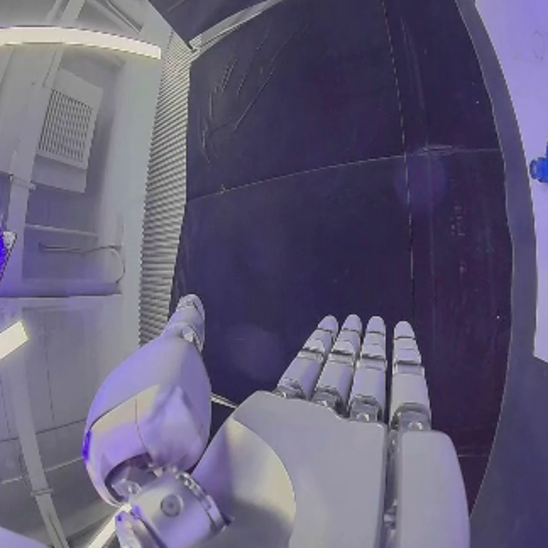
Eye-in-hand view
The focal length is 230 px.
Q: Would you say the spot at pixel (252, 122) sits under 200 centimeters away from the camera? True or false?
A: True.
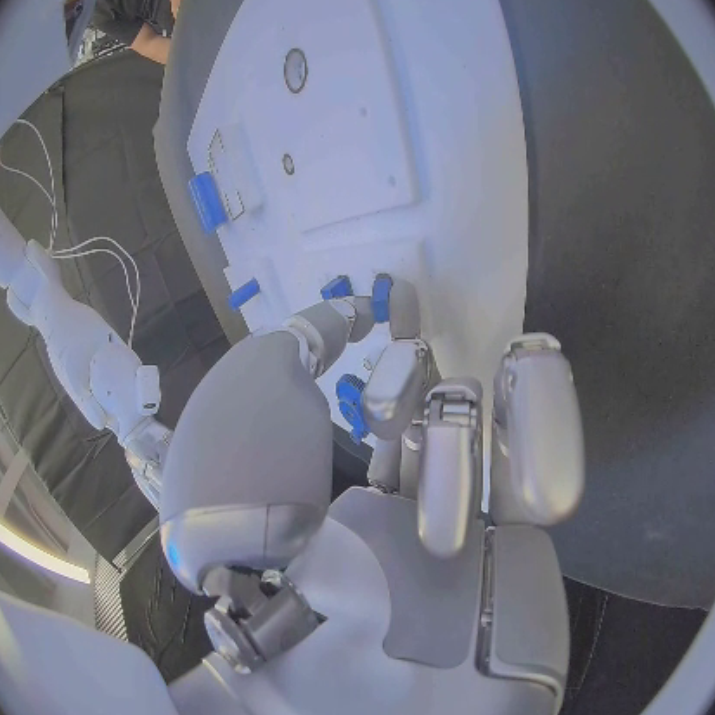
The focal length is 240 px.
Q: Would you say the spot at pixel (476, 149) sits under 3.1 centimeters away from the camera? True or false?
A: False.
